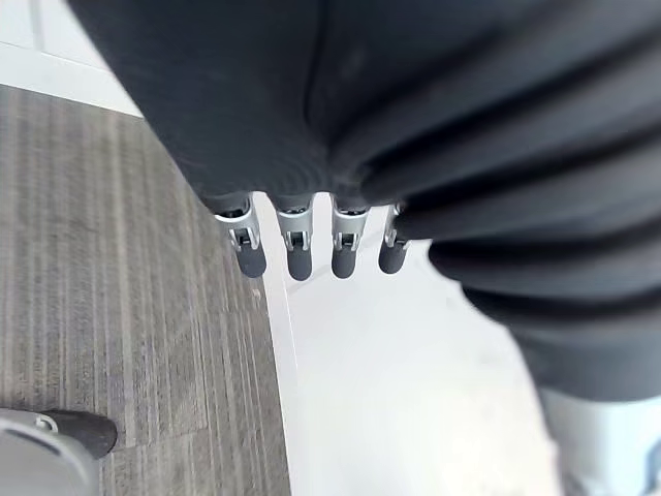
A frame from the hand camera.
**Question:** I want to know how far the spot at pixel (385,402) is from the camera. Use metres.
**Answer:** 0.439

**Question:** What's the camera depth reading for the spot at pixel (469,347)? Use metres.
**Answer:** 0.331

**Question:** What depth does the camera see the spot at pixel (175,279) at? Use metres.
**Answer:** 0.607

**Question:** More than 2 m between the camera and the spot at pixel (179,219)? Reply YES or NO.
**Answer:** NO.

